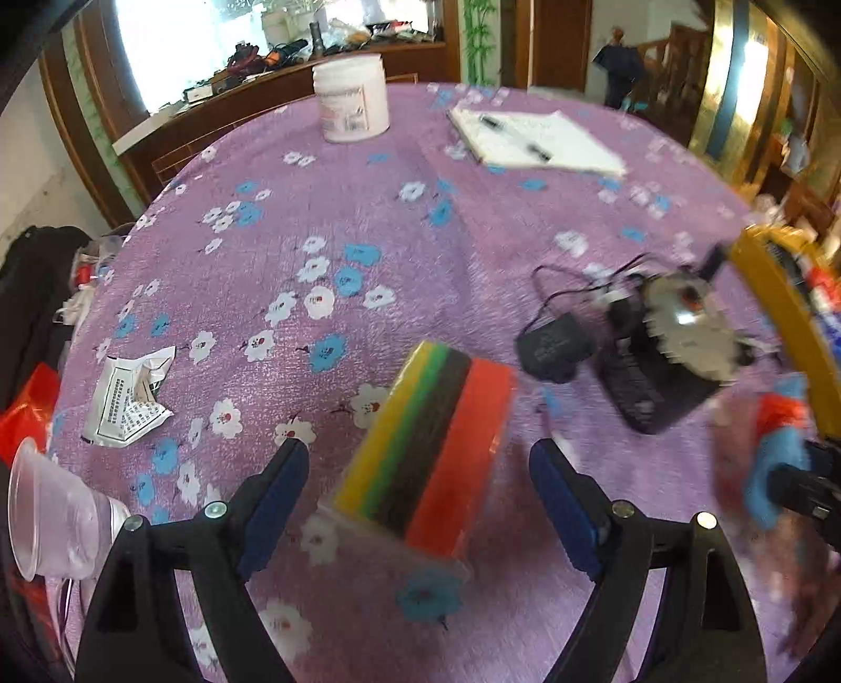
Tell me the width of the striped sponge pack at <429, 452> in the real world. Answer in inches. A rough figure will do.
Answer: 2 in
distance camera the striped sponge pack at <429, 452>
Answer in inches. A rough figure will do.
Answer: 5 in
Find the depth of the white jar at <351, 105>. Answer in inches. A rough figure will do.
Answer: 11 in
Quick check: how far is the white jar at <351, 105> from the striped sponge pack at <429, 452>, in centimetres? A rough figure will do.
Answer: 37 cm
